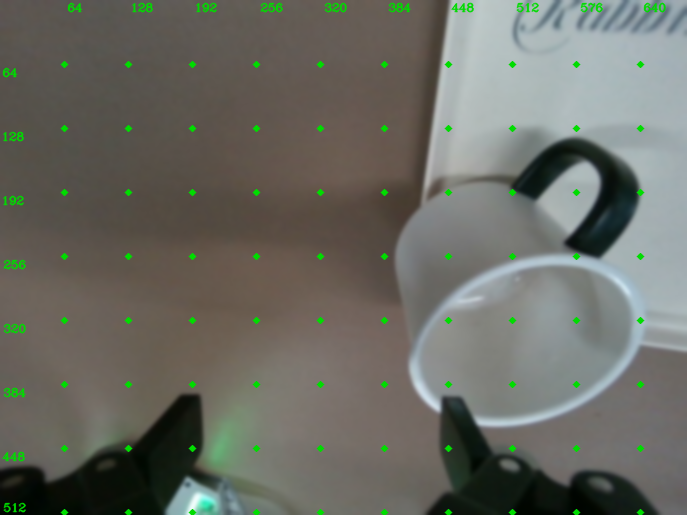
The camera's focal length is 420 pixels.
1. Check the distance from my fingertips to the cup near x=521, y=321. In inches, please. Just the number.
5.3
